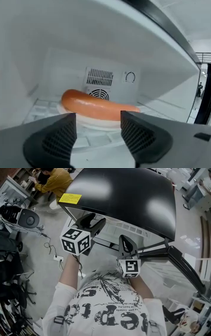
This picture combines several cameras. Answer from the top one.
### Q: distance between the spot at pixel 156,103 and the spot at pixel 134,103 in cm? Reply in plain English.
approx 8.7 cm

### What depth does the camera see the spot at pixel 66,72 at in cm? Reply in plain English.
Close to 22.4 cm.

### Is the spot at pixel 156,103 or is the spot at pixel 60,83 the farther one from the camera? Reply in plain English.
The spot at pixel 156,103 is the farther one.

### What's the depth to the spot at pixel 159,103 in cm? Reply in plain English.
Roughly 27.6 cm.

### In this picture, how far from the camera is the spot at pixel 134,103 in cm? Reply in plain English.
Approximately 35.4 cm.

